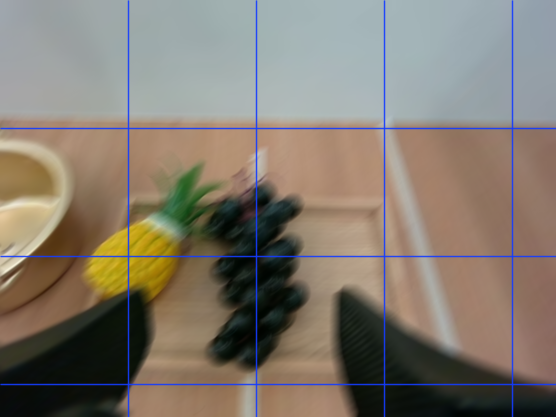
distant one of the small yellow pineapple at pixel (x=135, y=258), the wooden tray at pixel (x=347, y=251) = The wooden tray
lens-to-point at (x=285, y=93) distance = 0.41 m
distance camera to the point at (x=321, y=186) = 0.38 m
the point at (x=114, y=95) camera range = 0.41 m
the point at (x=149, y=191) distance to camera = 0.37 m
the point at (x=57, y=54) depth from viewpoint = 0.37 m
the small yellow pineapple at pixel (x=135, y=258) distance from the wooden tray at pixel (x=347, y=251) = 0.19 m
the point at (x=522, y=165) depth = 0.41 m
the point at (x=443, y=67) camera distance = 0.39 m
